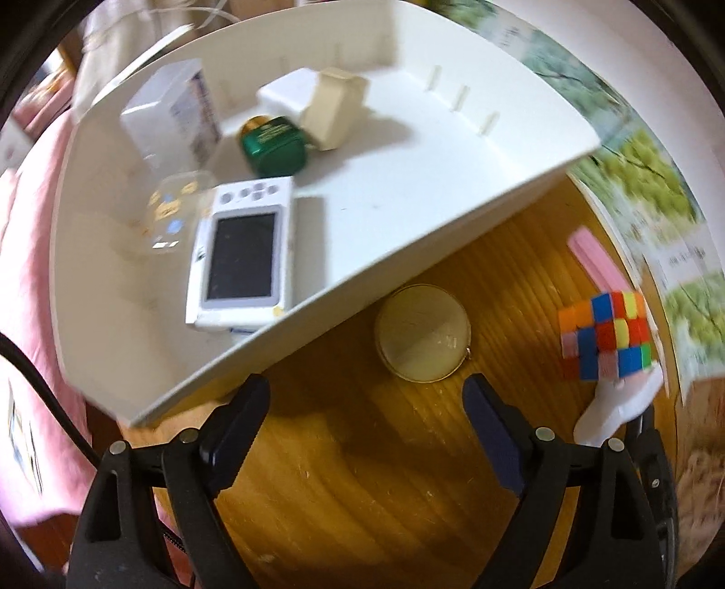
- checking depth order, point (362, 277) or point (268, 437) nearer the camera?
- Point (362, 277)
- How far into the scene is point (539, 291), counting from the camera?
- About 17.4 centimeters
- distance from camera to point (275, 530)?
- About 12.3 centimeters
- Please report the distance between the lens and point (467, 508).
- About 13.5 centimeters
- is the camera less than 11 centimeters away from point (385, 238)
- No
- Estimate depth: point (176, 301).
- About 15.1 centimeters
